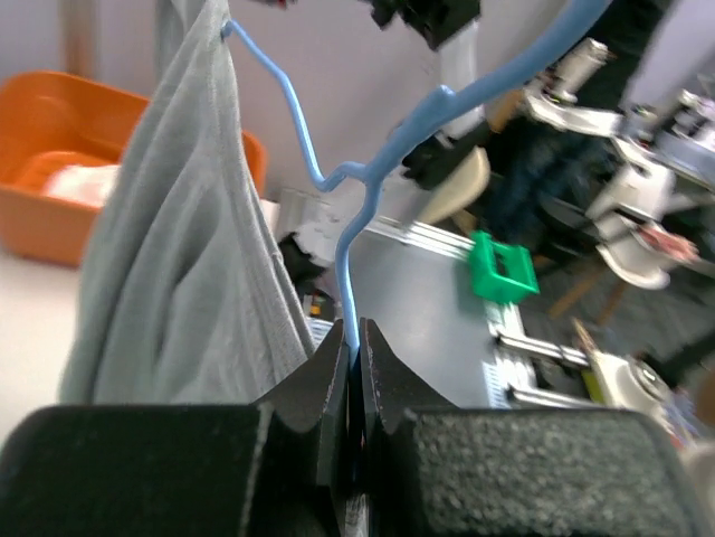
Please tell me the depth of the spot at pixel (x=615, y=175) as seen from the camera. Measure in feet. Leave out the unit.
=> 7
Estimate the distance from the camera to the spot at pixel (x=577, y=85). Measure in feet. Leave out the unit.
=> 6
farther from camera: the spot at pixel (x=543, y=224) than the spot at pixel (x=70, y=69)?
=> yes
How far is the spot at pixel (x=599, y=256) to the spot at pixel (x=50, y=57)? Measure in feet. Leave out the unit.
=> 8
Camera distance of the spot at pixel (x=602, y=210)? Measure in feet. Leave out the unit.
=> 6
